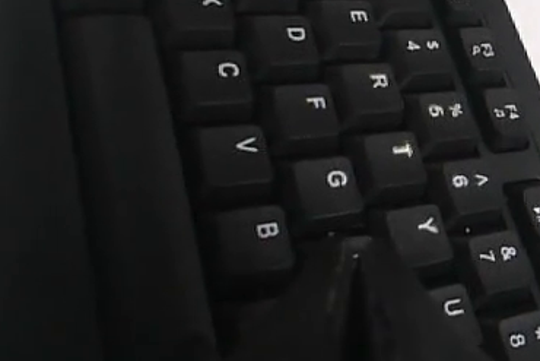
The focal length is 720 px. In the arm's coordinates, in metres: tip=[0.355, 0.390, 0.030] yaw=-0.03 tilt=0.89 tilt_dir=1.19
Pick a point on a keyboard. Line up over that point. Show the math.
Keyboard: at (234, 44)
Going straight down, the gripper lands at: (300, 352)
Offset right in the picture ≈ -0.018 m
Offset up in the picture ≈ 0.069 m
Picture right, in the arm's axes = (cos(yaw), sin(yaw)) = (cos(-0.03), sin(-0.03)) = (1.000, -0.030)
Picture up, in the arm's axes = (-sin(yaw), cos(yaw)) = (0.030, 1.000)
Move = offset right × picture right + offset up × picture up = -0.018 × (1.000, -0.030) + 0.069 × (0.030, 1.000) = (-0.016, 0.070) m
Goal = tip + move = (0.355, 0.390) + (-0.016, 0.070) = (0.339, 0.460) m
Distance to move = √((-0.016)² + 0.070²) = 0.072 m
Lined up before the move (within 0.02 m)? 0.072 ≥ 0.02, so no
